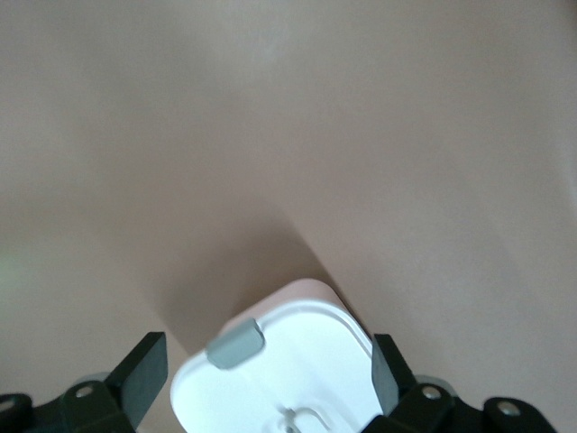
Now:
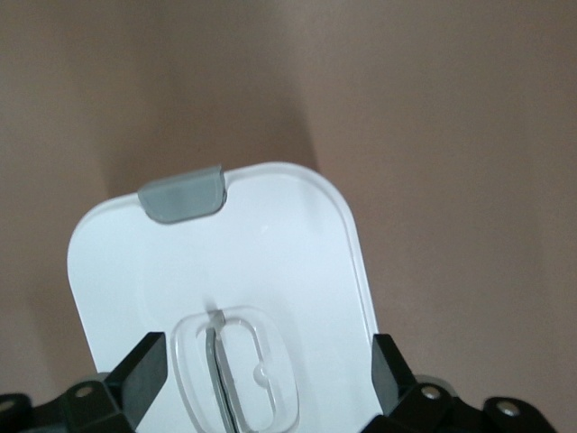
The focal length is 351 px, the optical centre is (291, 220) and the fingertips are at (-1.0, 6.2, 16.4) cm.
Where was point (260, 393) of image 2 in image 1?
out of view
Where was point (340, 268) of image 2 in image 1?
[356, 355]
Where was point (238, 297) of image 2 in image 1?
[297, 396]
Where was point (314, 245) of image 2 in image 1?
[333, 348]
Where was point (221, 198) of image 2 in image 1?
[261, 340]
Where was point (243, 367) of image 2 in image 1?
out of view
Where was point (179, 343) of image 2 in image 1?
out of view
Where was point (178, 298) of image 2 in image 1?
[257, 411]
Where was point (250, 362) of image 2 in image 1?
out of view
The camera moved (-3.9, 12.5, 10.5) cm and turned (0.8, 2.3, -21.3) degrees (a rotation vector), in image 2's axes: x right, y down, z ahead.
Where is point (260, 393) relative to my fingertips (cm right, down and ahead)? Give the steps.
In image 1: out of view, so can't triangulate
Estimated depth ≈ 28.5 cm
Right of the camera ≈ -2.5 cm
Down from the camera ≈ 14.2 cm
Offset = (right, down, depth) - fingertips = (-2.5, 14.2, 28.5) - (-1.0, 6.2, 16.4) = (-1.5, 8.0, 12.1) cm
Between the fingers? no
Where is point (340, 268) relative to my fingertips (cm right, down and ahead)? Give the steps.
In image 1: (356, 355)
Lens distortion: small
Without the rotation = (356, 355) rotated by (-0.8, -2.3, 21.3) degrees = (288, 372)
Parallax in y = 372 - 268 = 104 px
Pixels from centre = 372 - 220 = 152 px
Depth = (focal length · move down - pixels from centre · move ahead) / parallax = (351 · 12.5 - 152 · 10.5) / 104 = (4387.5 - 1596) / 104 = 2791.5 / 104 = 26.8 cm
Right of the camera = (x - centre x) · depth / focal length = (340 - 291) · 26.8 / 351 = 3.7 cm
Down from the camera = (y - centre y) · depth / focal length = (268 - 220) · 26.8 / 351 = 3.7 cm
Offset = (right, down, depth) - fingertips = (3.7, 3.7, 26.8) - (-1.0, 6.2, 16.4) = (4.7, -2.5, 10.4) cm
Between the fingers? no
